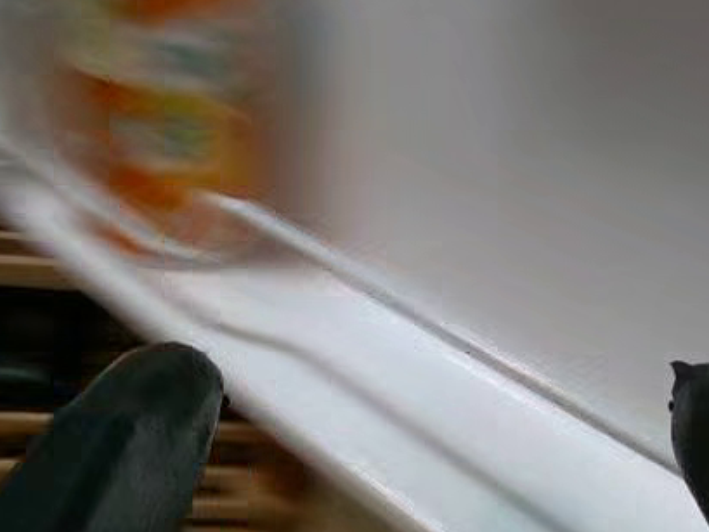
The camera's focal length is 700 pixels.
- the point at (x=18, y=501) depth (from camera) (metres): 0.063
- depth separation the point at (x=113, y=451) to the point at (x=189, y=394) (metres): 0.022
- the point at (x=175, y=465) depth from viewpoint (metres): 0.083
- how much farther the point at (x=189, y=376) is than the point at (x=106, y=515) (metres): 0.028
